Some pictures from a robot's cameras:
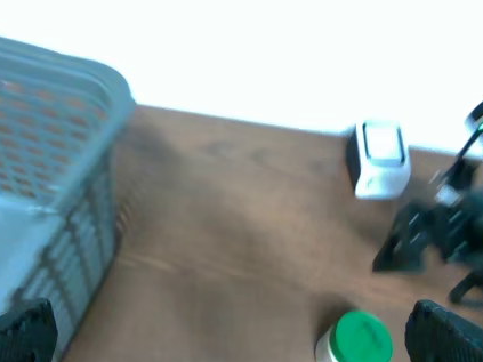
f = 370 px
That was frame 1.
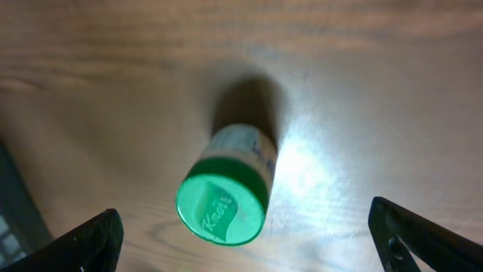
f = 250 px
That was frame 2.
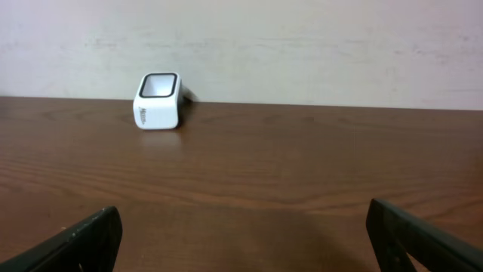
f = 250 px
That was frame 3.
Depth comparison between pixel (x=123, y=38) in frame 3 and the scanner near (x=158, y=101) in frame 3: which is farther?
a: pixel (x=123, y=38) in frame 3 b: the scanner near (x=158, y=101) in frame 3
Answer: a
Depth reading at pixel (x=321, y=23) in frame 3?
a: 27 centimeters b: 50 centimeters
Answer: b
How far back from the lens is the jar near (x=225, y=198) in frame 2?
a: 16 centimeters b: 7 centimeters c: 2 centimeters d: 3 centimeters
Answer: a
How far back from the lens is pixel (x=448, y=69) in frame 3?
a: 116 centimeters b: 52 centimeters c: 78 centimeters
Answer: b
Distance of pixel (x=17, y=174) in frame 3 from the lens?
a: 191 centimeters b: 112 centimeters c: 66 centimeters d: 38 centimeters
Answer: d
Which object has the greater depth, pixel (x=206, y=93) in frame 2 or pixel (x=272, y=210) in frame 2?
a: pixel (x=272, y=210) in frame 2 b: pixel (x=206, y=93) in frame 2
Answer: a
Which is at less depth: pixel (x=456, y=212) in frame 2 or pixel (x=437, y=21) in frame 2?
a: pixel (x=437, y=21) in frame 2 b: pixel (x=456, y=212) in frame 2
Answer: a
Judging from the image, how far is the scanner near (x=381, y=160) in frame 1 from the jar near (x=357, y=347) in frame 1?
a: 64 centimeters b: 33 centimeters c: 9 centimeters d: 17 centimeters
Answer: b
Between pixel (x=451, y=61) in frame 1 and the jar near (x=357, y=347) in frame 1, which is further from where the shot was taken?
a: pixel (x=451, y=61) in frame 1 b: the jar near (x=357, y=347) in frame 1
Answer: a
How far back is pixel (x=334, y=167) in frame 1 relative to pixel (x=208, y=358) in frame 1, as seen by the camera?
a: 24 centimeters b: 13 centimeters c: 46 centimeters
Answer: a
